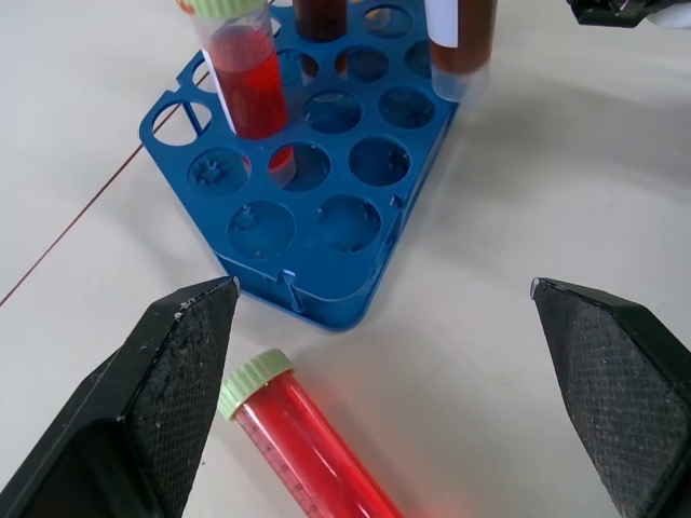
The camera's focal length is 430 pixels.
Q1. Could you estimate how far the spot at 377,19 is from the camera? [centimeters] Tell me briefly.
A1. Somewhere near 23.1 centimeters.

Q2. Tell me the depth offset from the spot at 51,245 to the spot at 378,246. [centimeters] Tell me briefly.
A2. Just about -5.5 centimeters.

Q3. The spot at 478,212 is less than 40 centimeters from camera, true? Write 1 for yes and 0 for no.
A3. 1

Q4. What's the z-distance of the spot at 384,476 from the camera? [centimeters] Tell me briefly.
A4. 17.5 centimeters or so.

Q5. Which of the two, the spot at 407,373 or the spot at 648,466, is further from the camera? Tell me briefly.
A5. The spot at 407,373, by depth.

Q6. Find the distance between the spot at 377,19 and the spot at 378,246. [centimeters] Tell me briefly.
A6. Best guess: 13.9 centimeters.

